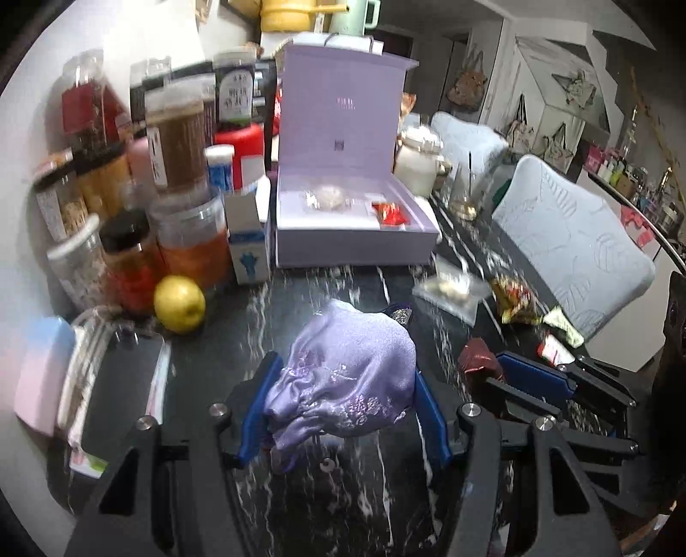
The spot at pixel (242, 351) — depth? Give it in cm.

The spot at pixel (242, 351) appears at a camera distance of 23.9 cm.

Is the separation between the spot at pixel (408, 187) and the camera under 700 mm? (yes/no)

Yes.

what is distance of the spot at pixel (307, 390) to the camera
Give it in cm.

Relative to the camera, the spot at pixel (307, 390) sits at a depth of 8.9 cm.

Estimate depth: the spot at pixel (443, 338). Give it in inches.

The spot at pixel (443, 338) appears at a camera distance of 11.2 in.

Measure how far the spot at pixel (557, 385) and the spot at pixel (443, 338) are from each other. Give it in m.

The straight-line distance between the spot at pixel (557, 385) and the spot at pixel (443, 338) is 0.173 m.

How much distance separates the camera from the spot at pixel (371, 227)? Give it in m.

The spot at pixel (371, 227) is at a depth of 0.317 m.

